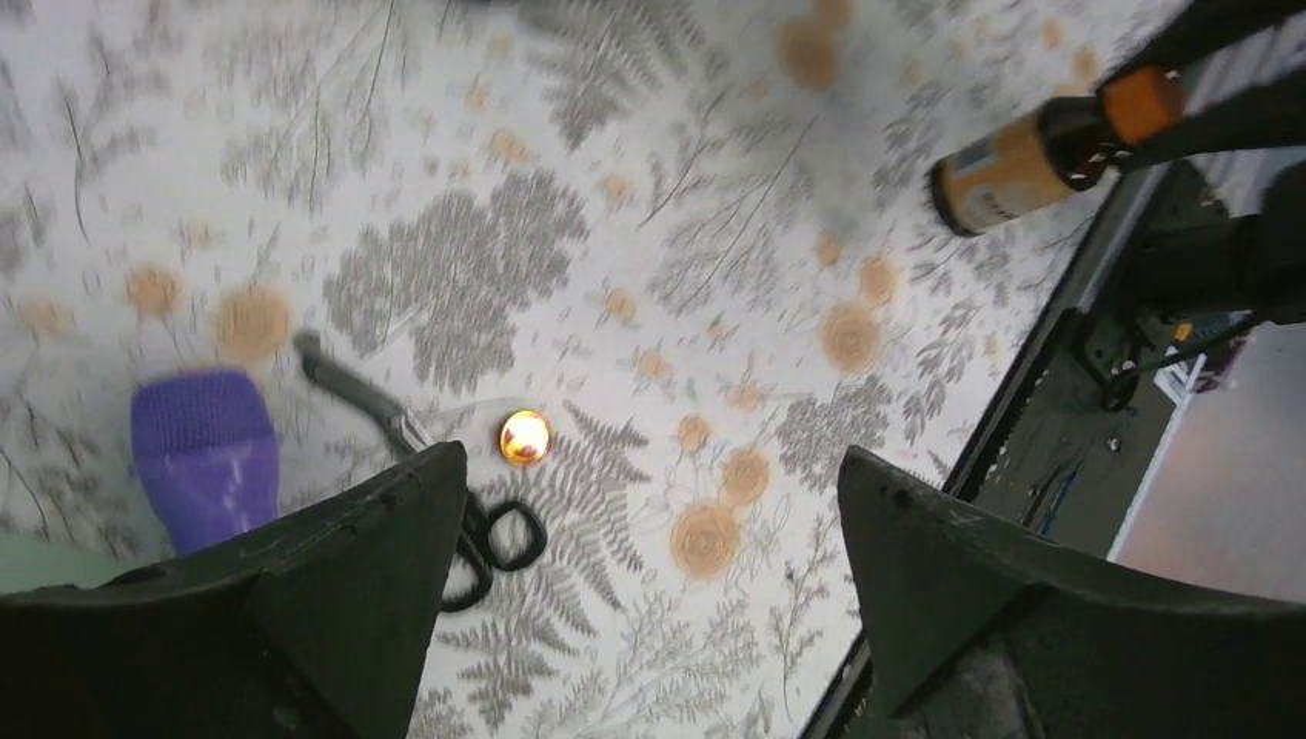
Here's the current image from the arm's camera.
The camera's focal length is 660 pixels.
Q: Does the round coppery coin measure less than 9.6 mm from side to side?
A: No.
Q: Out of the purple ribbed cylinder and the round coppery coin, which one is the farther away?
A: The round coppery coin.
Q: How far are the round coppery coin at (525, 436) and the purple ribbed cylinder at (207, 456) from each other?
A: About 128 mm.
